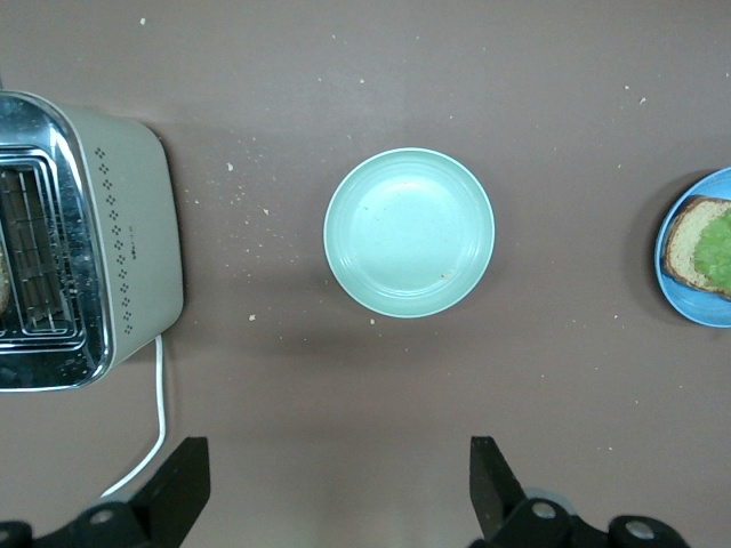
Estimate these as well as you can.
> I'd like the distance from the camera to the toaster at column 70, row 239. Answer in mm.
About 351 millimeters.
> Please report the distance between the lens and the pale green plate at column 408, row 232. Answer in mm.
The pale green plate at column 408, row 232 sits about 531 millimeters away.
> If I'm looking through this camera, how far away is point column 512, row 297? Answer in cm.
Its depth is about 55.4 centimeters.
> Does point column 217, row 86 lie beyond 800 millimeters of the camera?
no
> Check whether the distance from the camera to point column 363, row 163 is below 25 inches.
yes
